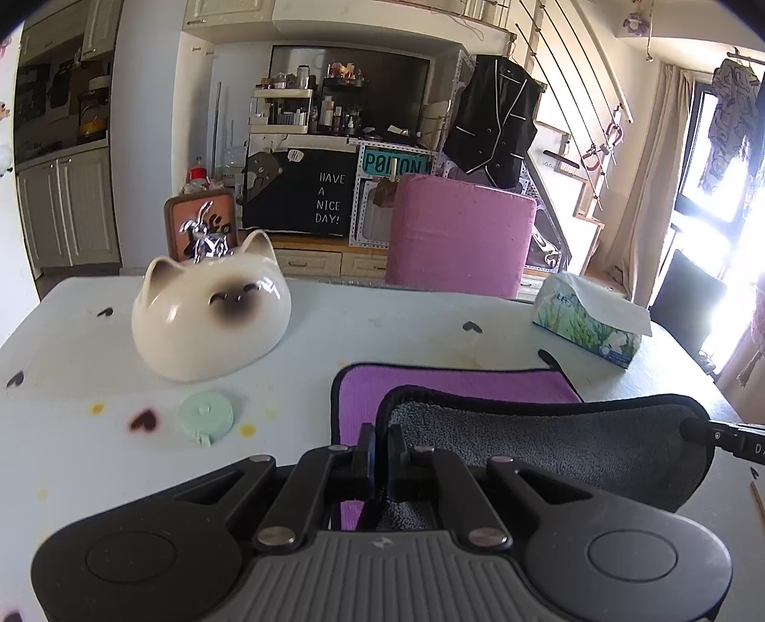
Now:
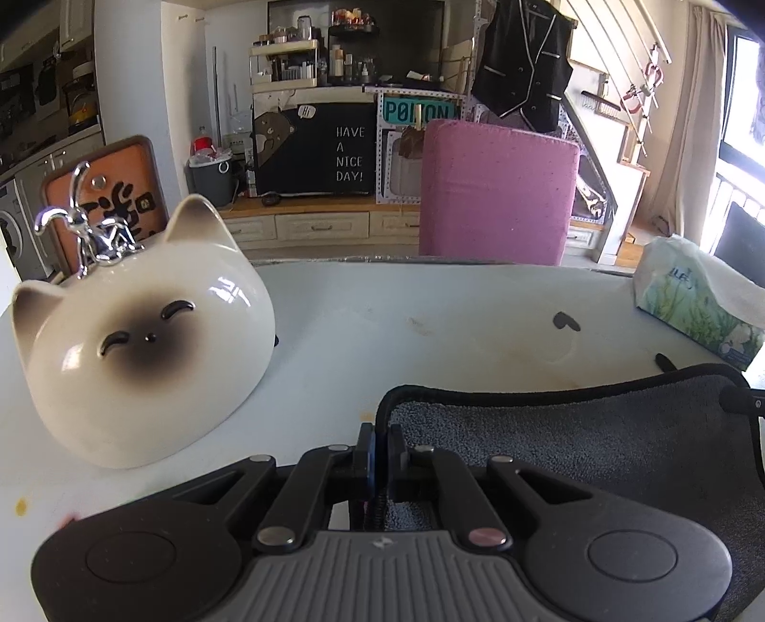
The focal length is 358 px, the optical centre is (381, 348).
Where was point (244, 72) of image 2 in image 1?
[243, 111]
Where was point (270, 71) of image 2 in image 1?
[267, 114]
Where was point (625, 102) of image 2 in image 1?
[585, 160]
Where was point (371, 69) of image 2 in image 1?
[357, 121]
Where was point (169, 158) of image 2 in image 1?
[169, 183]
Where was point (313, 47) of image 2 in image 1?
[308, 96]
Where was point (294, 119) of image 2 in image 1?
[283, 161]
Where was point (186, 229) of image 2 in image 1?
[253, 248]
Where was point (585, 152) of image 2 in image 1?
[543, 207]
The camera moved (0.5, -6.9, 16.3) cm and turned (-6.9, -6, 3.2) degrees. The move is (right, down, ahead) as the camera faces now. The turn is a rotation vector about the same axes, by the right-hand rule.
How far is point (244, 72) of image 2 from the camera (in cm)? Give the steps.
In image 1: (243, 111)
Lens distortion: too large to triangulate
Estimated depth ≈ 145.5 cm
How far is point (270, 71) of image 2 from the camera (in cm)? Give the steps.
In image 1: (267, 114)
Lens distortion: too large to triangulate
Estimated depth ≈ 123.1 cm
